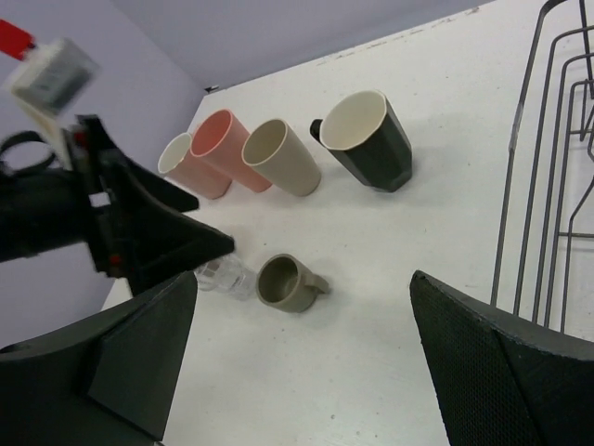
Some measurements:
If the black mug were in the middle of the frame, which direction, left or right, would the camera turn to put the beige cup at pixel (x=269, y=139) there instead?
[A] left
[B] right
[A] left
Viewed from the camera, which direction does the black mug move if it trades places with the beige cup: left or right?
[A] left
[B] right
[A] left
